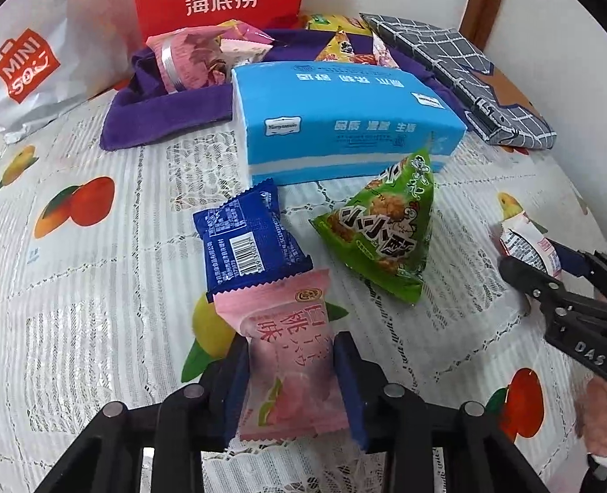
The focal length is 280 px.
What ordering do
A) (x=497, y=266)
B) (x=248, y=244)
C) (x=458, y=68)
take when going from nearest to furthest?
1. (x=248, y=244)
2. (x=497, y=266)
3. (x=458, y=68)

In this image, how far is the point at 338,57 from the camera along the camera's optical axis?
235 millimetres

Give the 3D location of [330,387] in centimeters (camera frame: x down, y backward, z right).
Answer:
(5.5, -9.8, 1.1)

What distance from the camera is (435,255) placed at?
161 mm

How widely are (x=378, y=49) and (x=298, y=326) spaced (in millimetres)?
335

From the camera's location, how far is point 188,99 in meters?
0.179

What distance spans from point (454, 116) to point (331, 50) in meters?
0.152

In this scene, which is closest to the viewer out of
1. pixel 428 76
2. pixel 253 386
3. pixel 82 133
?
pixel 253 386

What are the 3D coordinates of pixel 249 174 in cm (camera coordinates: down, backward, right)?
(-4.3, -15.9, -3.2)

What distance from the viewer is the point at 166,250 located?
14.5 centimetres

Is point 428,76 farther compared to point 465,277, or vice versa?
point 428,76

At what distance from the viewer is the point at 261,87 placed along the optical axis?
0.466ft

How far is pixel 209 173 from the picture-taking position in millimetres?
180

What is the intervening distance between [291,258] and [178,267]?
63 mm

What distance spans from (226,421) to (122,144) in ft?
0.749

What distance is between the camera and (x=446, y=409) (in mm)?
64

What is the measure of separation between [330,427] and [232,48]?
0.305 meters

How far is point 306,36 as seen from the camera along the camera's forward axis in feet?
1.034

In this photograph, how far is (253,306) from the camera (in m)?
0.103

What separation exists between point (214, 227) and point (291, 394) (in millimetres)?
89

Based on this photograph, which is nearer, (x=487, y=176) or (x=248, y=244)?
(x=248, y=244)

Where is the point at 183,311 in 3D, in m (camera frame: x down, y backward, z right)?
(0.032, -0.126, -0.060)

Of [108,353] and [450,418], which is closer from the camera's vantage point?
[450,418]
